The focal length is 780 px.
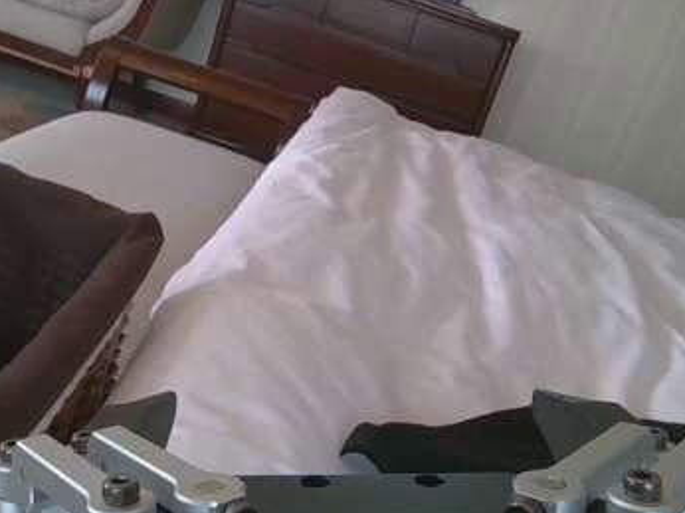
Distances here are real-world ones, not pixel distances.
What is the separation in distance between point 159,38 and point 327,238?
263.7 cm

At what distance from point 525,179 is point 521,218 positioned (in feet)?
1.100

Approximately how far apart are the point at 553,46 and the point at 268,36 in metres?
1.312

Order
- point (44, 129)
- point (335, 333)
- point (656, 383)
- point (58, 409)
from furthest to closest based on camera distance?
1. point (44, 129)
2. point (656, 383)
3. point (335, 333)
4. point (58, 409)

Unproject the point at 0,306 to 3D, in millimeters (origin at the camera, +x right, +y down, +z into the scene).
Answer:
(-256, 37, 578)

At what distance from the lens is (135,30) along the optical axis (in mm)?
2856

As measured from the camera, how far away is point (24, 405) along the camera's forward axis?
0.343 metres

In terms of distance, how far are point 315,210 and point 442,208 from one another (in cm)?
29.1

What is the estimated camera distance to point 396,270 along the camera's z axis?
0.733 metres

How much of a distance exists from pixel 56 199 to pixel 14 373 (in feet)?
0.723

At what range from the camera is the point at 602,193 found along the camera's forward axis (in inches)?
62.73

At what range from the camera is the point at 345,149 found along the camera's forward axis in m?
1.117

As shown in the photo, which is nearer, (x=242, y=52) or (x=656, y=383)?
(x=656, y=383)

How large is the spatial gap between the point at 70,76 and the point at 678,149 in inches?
105.51

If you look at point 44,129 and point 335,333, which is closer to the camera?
point 335,333

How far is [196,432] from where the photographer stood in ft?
1.210

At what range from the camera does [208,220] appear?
127.2 centimetres

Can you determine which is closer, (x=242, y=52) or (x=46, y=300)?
(x=46, y=300)

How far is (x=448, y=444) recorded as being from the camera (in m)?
0.454

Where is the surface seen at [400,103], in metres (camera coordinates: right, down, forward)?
(0.233, -0.615, 3.148)

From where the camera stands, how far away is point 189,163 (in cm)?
150.9

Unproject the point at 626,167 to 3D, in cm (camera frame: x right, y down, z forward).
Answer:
(131.6, -41.6, 366.8)

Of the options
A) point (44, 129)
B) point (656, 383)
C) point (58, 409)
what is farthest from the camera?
point (44, 129)
